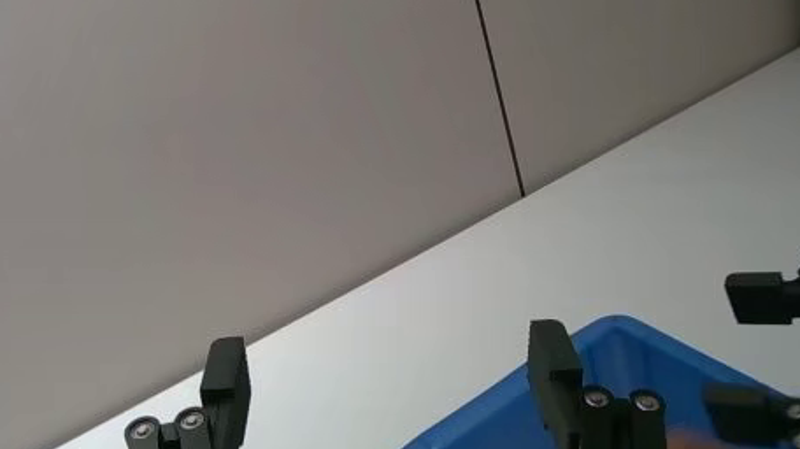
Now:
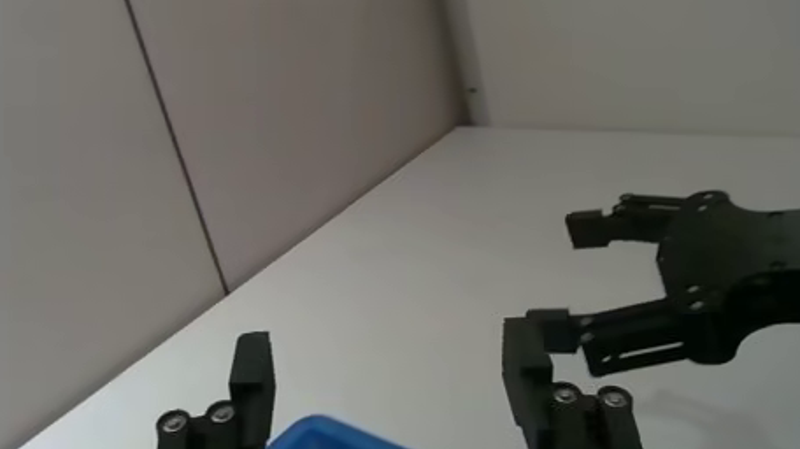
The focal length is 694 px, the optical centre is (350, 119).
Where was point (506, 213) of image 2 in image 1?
out of view
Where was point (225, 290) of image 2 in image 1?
[522, 191]
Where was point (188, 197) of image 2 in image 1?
[495, 95]
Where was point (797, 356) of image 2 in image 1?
out of view
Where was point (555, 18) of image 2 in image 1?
out of view
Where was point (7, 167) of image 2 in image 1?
[338, 51]
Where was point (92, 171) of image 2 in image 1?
[409, 61]
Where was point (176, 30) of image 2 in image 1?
out of view
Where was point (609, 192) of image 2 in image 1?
out of view
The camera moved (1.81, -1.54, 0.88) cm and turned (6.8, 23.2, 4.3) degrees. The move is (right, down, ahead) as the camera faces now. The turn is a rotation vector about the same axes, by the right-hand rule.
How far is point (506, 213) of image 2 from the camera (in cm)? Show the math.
Match in image 1: out of view, so can't triangulate
Depth: about 67.0 cm
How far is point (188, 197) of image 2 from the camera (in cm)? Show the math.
Match in image 1: (495, 95)
Lens distortion: small
Corrected for the turn = (495, 95) rotated by (-6.8, -23.2, -4.3) degrees = (211, 178)
Disparity in x = 211 - 188 = 23 px
Pixels from centre = 211 - 350 = -139 px
Depth = (focal length * move right - pixels from centre * move ahead) / disparity = (694 * 1.81 - (-139) * 0.88) / 23 = (1256.14 - (-122.32)) / 23 = 1378.46 / 23 = 59.9 cm
